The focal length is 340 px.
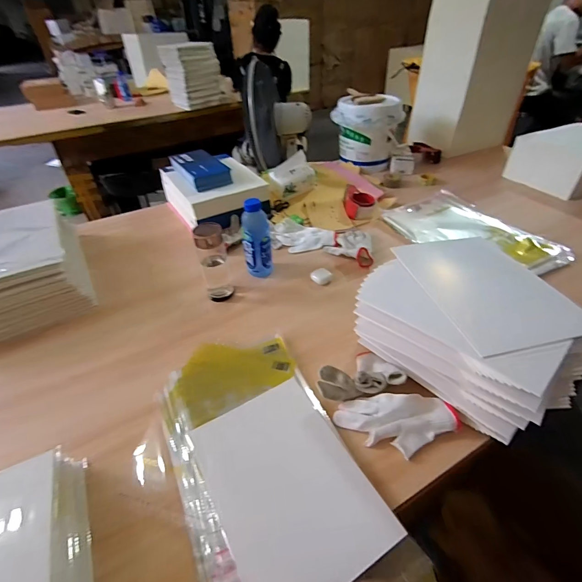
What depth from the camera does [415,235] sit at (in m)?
0.985

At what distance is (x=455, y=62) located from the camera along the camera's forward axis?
131.6 cm

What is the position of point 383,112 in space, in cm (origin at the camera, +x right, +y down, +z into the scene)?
(33.4, -64.7, 122.5)

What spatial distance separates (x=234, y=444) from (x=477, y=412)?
1.247 feet

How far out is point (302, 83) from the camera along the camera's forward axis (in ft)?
8.104

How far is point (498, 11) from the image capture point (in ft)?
4.308

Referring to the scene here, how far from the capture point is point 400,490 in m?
0.494

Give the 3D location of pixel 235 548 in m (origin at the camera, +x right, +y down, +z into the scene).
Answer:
(-0.072, 0.335, 0.439)

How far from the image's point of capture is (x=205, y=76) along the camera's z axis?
88.92 inches

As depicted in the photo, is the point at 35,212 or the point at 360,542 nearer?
the point at 360,542

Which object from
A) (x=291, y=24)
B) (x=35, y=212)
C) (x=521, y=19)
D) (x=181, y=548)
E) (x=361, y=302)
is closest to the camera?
(x=181, y=548)

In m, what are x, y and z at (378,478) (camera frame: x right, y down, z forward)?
(0.133, 0.283, 0.511)

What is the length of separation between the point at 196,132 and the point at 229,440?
224.5 centimetres

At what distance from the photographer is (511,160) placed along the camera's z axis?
131.3cm

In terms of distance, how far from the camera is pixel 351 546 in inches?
17.75

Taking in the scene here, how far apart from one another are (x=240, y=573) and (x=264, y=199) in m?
0.941

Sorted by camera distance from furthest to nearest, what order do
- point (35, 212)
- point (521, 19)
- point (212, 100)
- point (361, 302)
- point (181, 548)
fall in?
point (212, 100)
point (521, 19)
point (35, 212)
point (361, 302)
point (181, 548)

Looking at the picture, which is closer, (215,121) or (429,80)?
(429,80)

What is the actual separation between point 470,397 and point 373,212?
0.715 metres

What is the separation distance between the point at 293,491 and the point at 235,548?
0.102 metres

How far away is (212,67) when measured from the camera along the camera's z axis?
2.260 metres

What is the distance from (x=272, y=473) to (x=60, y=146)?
2341mm
